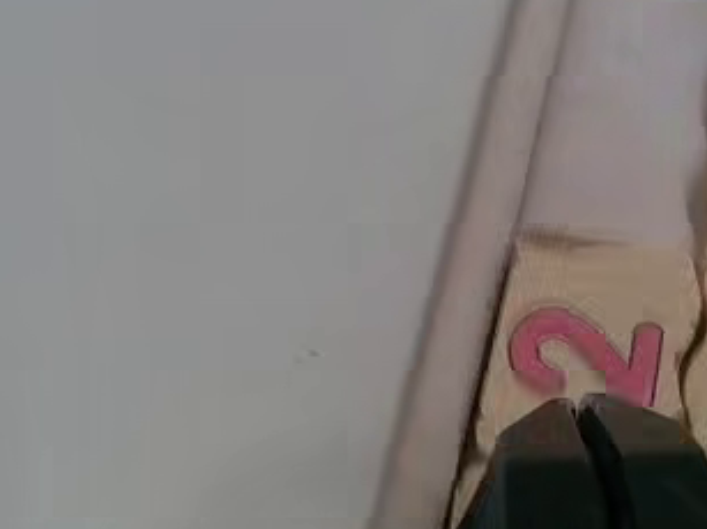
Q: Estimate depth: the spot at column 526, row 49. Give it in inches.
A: 5.9 inches.
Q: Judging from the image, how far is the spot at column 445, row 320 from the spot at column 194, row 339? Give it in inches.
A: 1.4 inches.
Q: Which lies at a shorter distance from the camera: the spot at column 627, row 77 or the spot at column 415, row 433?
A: The spot at column 415, row 433.
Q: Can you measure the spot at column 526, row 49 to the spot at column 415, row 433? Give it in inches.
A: 2.6 inches.
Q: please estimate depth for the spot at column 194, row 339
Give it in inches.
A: 5.3 inches.
